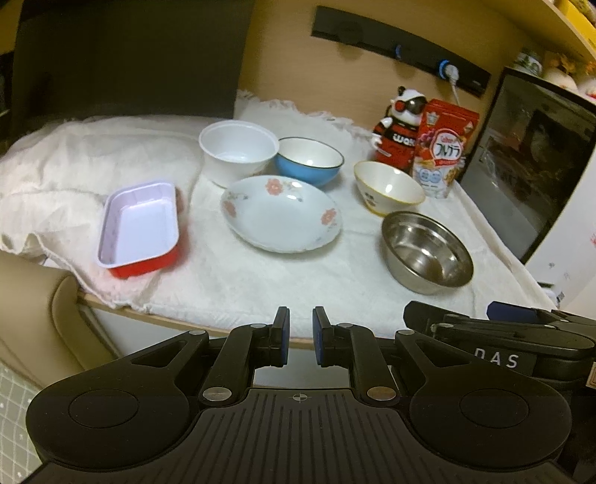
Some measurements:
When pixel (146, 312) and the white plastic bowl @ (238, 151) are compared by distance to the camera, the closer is pixel (146, 312).
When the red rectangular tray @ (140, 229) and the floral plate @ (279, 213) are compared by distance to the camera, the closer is the red rectangular tray.
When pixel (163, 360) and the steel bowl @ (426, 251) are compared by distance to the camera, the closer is pixel (163, 360).
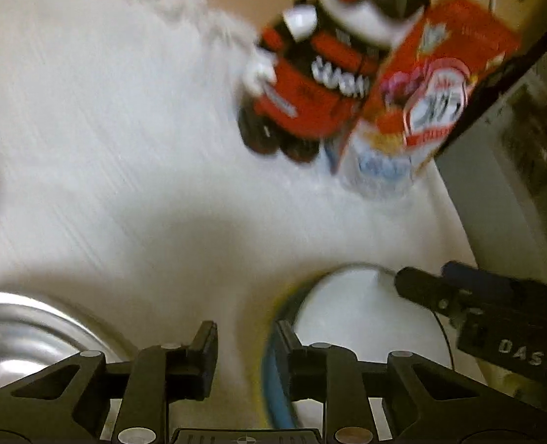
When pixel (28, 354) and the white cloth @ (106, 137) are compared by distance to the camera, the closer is pixel (28, 354).
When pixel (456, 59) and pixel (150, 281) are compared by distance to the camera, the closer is pixel (150, 281).
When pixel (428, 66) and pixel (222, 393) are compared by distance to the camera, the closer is pixel (222, 393).
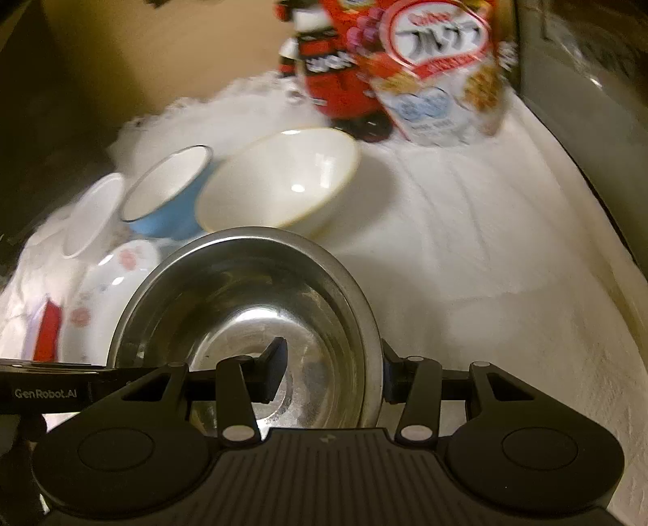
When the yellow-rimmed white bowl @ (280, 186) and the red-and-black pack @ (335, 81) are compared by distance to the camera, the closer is the red-and-black pack.
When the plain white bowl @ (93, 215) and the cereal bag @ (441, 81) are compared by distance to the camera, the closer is the cereal bag.
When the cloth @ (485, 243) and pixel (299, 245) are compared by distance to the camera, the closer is pixel (299, 245).
